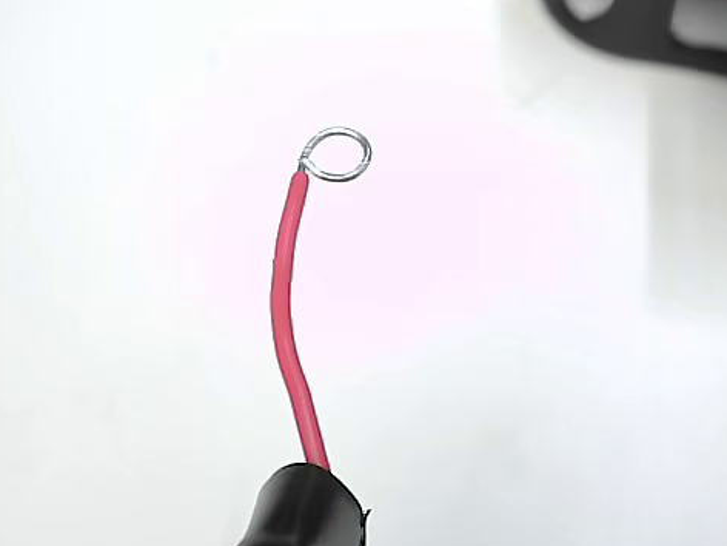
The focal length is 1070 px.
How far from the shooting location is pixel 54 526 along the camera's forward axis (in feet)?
0.92

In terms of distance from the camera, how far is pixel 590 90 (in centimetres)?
34.1

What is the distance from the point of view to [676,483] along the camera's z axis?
0.27m

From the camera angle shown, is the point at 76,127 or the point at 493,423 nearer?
the point at 493,423

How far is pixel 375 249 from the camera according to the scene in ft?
1.04

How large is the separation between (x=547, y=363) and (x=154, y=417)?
0.11 meters

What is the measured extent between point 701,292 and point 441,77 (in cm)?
11.2

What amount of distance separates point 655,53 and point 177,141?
0.526 ft

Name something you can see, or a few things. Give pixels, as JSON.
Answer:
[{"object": "tiny silver ring terminal", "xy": [339, 155]}]

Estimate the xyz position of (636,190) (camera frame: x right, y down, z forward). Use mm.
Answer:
(84, -26, 319)

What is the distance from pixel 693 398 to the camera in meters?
0.28

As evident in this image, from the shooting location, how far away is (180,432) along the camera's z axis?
292 millimetres

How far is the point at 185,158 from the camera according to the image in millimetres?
339

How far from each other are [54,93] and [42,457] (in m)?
0.14

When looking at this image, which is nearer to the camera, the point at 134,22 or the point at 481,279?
the point at 481,279

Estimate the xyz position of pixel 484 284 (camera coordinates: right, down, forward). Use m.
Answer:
(0.035, 0.003, 0.307)

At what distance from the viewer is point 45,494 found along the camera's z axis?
285mm
